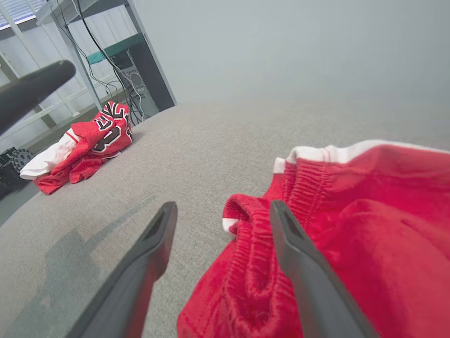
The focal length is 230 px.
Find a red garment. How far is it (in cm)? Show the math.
Location: (101, 135)
Opposite edges: (37, 185), (128, 112)
Span in pixels = sqrt((128 - 37)^2 + (185 - 112)^2) = 117 px
Real span: about 19.4 cm
Distance from the camera = focal length * real span / span in pixels = 230 * 19.4 / 117 = 38.1 cm
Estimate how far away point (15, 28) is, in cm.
195.4
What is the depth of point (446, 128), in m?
0.198
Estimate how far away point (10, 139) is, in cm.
188.5
